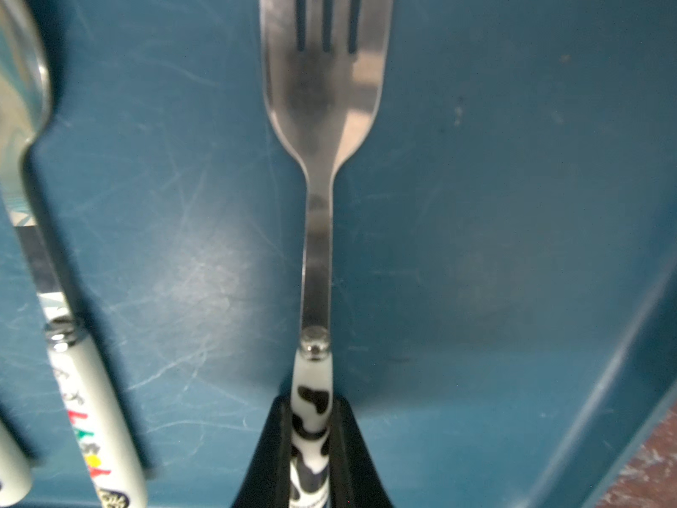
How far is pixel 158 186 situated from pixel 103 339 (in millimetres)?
53

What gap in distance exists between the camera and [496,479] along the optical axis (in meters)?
0.119

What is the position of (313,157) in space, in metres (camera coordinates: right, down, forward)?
(-0.006, -0.020, 0.063)

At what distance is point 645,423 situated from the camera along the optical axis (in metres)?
0.092

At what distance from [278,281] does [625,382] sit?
109 millimetres

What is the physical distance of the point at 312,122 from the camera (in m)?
0.060

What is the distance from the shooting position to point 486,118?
0.208 ft

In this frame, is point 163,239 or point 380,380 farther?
point 380,380

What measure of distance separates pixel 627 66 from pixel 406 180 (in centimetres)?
4.6

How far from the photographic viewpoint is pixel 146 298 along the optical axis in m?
0.077

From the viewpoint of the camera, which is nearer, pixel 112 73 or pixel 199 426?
pixel 112 73

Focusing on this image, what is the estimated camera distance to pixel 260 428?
0.331 feet

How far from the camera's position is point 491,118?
0.209 feet

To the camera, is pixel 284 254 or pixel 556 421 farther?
pixel 556 421

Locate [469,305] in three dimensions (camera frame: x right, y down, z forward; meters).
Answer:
(0.036, 0.013, 0.083)

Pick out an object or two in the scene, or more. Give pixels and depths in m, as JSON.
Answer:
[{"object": "blue tray", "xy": [486, 219], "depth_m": 0.073}, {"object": "cow-patterned fork", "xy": [317, 247], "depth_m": 0.071}]

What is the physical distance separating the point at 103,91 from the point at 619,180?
0.117 meters

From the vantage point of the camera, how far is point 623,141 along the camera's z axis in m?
0.068
